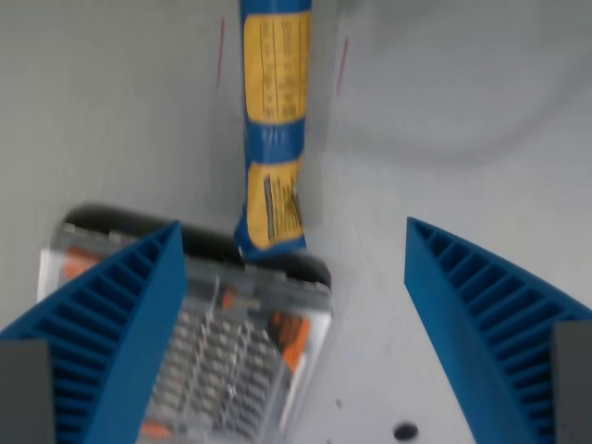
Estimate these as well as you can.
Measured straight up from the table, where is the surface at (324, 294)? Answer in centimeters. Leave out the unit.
1.5

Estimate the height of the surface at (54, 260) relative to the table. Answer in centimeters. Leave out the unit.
2.1

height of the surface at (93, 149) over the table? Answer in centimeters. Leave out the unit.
0.0

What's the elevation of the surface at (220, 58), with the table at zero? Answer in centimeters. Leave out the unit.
0.0

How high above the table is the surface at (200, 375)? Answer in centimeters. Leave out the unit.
2.1

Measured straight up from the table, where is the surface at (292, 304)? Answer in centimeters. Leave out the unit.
2.1

